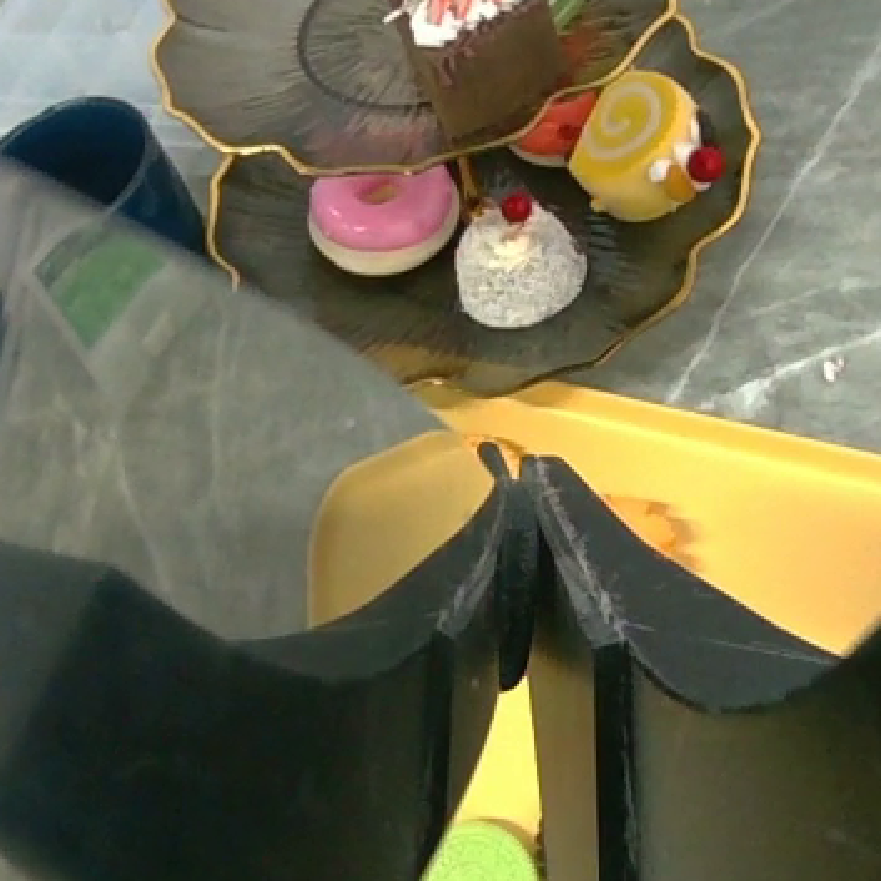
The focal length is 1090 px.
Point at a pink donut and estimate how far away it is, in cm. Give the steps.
Position in the image: (380, 213)
Edges: (310, 230), (454, 217)
Size in the image = sqrt((454 - 310)^2 + (230 - 217)^2) = 145 px
Physical size ≈ 6.7 cm
Depth = focal length * physical size / size in the image = 1090 * 6.7 / 145 = 50.4 cm
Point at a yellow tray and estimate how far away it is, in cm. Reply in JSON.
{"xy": [837, 535], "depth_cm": 38.6}
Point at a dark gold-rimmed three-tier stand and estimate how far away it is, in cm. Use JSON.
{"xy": [278, 56], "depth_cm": 41.8}
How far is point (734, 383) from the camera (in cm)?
43.4
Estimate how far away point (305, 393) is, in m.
0.473
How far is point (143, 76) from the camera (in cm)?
58.9
